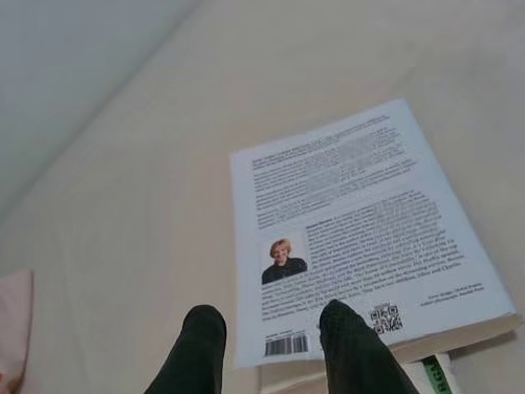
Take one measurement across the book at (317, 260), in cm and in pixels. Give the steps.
Actual span ≈ 14.2 cm
Endpoints: (237, 289), (462, 210)
Apparent span = √((462 − 237)² + (289 − 210)²) = 238 px
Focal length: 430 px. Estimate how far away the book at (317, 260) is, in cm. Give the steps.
Depth = focal length × actual span / apparent span = 430 × 14.2 / 238 = 25.7 cm
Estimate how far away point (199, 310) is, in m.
0.102
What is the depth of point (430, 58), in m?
0.334
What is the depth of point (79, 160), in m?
0.776
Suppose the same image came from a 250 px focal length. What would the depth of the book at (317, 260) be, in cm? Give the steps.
Depth = focal length × actual span / apparent span = 250 × 14.2 / 238 = 14.9 cm
